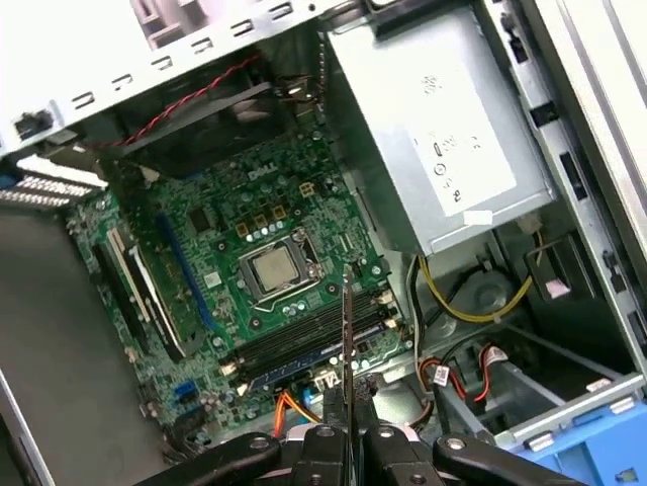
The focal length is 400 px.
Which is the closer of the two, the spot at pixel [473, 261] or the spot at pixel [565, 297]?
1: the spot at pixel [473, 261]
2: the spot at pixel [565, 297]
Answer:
2
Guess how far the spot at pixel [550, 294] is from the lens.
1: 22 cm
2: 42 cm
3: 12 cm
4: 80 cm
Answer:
1
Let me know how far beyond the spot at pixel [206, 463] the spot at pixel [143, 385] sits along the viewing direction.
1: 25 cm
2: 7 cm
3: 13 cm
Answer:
1
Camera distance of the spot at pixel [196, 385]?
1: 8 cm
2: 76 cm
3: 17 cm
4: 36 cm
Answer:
4
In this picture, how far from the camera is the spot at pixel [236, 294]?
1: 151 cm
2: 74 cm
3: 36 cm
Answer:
3
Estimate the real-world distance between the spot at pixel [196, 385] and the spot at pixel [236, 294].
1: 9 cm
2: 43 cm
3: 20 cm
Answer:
1
